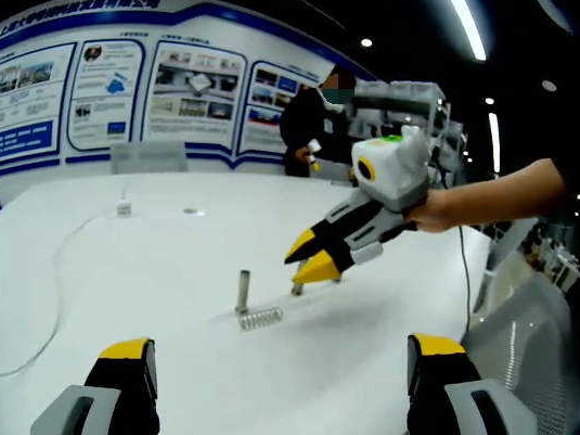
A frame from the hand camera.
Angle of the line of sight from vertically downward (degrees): 72
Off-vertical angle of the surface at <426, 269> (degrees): 90
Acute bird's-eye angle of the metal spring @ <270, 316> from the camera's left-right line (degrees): 35
